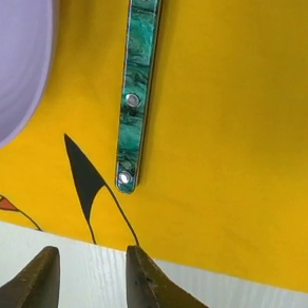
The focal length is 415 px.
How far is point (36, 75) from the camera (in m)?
0.189
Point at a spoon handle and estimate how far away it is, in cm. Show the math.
Location: (139, 65)
Opposite edges: (124, 64), (152, 67)
Size in pixels = sqrt((152 - 124)^2 + (67 - 64)^2) = 28 px
True size ≈ 1.2 cm
Depth = focal length * true size / size in pixels = 415 * 1.2 / 28 = 17.8 cm
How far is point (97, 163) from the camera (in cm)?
22.8
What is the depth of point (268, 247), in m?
0.205
